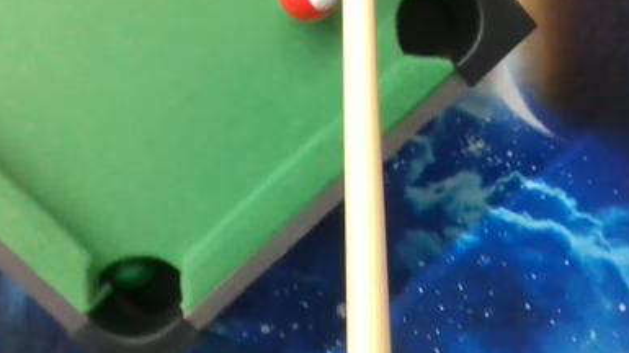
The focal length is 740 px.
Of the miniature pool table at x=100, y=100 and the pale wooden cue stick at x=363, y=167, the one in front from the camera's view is the pale wooden cue stick.
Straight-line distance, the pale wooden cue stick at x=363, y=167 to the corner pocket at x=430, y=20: 16.6 centimeters.
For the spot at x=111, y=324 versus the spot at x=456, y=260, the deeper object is the spot at x=456, y=260.
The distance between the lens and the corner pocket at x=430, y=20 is 32.8 centimeters.
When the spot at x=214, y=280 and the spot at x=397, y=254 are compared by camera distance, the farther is the spot at x=397, y=254.
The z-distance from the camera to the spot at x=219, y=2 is 31.4 centimeters.
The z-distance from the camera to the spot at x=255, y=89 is 31.9 centimeters.
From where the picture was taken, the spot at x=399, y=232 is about 38.5 centimeters away.
